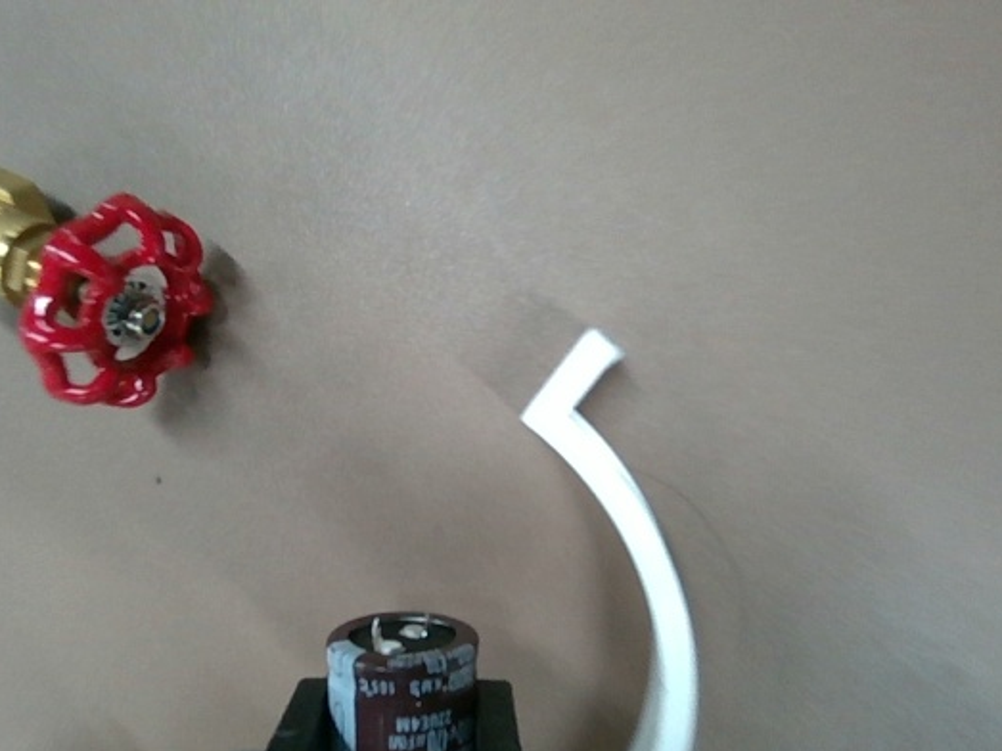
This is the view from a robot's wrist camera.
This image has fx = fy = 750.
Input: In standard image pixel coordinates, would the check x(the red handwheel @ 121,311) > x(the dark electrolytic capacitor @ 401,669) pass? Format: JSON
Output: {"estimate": "no"}
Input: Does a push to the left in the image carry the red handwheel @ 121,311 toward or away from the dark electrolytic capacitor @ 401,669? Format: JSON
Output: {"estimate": "away from"}
